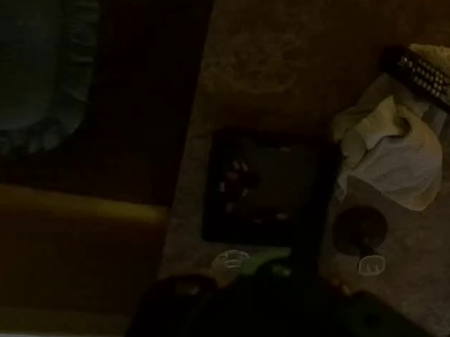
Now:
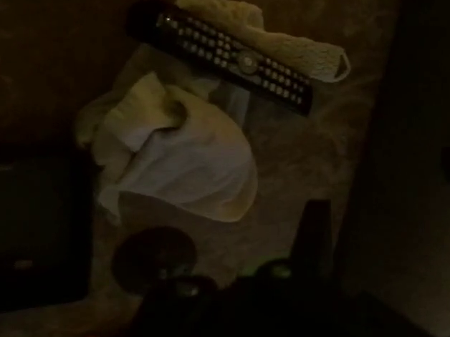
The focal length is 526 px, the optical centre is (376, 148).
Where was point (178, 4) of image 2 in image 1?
[411, 48]
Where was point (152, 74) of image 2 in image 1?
[391, 97]
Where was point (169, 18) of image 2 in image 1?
[407, 59]
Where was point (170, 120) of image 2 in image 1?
[397, 130]
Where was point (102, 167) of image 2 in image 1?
[345, 157]
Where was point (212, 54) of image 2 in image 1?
[431, 87]
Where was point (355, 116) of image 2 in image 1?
out of view
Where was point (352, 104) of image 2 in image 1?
out of view
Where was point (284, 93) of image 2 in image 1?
out of view
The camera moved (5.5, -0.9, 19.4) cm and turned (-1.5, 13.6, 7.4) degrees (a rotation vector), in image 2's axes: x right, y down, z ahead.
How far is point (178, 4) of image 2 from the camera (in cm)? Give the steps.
Match in image 1: (411, 48)
Lens distortion: small
With the camera's turn undone = (411, 48) rotated by (1.5, -13.6, -7.4) degrees = (271, 36)
Disparity in x = 271 − 178 = 93 px
Pixels from centre = 271 − 376 = -105 px
Depth = (focal length × move right − pixels from centre × move ahead) ÷ disparity = (526 × 5.5 − (-105) × 19.4) ÷ 93 = (2893 − (-2037)) ÷ 93 = 4930 ÷ 93 = 53.0 cm
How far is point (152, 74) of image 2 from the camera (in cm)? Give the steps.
Match in image 1: (391, 97)
Lens distortion: small
With the camera's turn undone = (391, 97) rotated by (1.5, -13.6, -7.4) degrees = (257, 88)
Disparity in x = 257 − 152 = 105 px
Pixels from centre = 257 − 376 = -119 px
Depth = (focal length × move right − pixels from centre × move ahead) ÷ disparity = (526 × 5.5 − (-119) × 19.4) ÷ 105 = (2893 − (-2308.6)) ÷ 105 = 5201.6 ÷ 105 = 49.5 cm
